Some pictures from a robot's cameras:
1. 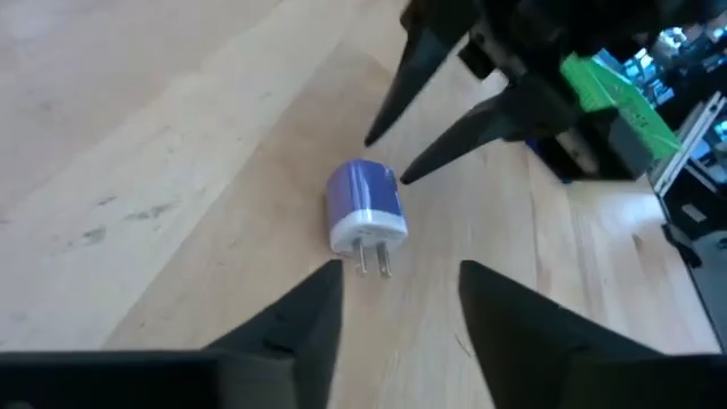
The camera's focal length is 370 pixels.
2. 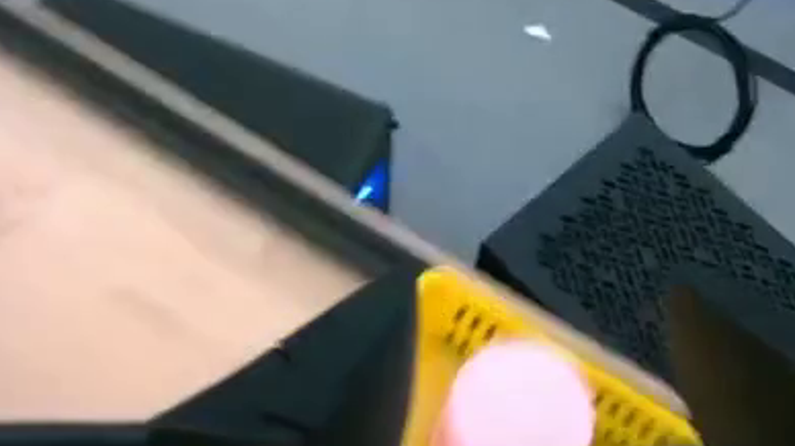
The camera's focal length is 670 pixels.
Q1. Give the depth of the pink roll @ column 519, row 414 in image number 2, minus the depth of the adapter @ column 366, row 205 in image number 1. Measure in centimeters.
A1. 3.9

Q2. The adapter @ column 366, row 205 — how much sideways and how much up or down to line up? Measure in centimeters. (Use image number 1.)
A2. left by 1.0 and up by 0.5

